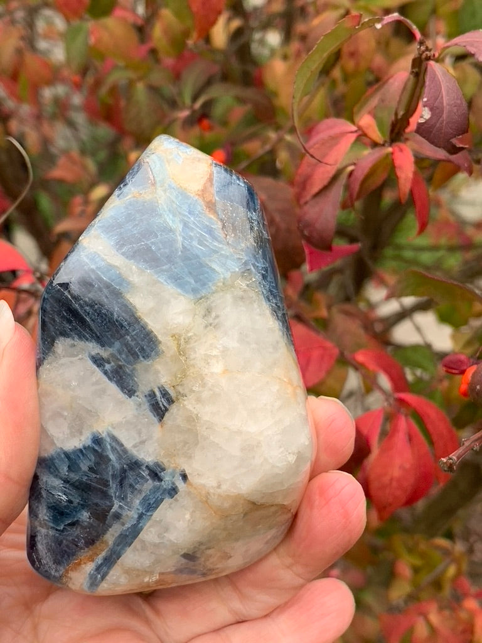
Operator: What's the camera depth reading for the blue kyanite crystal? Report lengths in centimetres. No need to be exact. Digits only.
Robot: 20
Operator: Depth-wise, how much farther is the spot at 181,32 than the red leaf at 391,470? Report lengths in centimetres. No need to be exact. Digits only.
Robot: 5
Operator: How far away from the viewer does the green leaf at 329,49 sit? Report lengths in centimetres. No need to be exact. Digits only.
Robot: 21
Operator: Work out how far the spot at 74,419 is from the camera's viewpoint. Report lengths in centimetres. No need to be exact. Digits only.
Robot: 21
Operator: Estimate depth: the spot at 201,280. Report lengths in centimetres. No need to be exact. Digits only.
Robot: 20
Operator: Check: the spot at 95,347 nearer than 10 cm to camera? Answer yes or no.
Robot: No.
